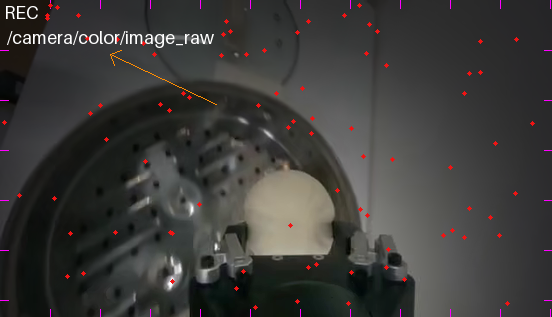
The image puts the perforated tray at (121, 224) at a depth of twenty-eight centimetres.
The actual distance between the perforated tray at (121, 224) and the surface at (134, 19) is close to thirty-seven centimetres.
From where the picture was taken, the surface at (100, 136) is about twenty-seven centimetres away.
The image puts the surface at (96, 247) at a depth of twenty-seven centimetres.
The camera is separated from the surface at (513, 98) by thirty-eight centimetres.
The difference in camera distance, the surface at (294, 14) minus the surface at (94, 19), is twelve centimetres.
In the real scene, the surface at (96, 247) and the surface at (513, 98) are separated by fifty-two centimetres, point to point.
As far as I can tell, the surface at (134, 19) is forty-eight centimetres from the camera.
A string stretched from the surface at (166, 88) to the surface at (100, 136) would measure eight centimetres.
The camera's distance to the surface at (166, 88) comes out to twenty-five centimetres.
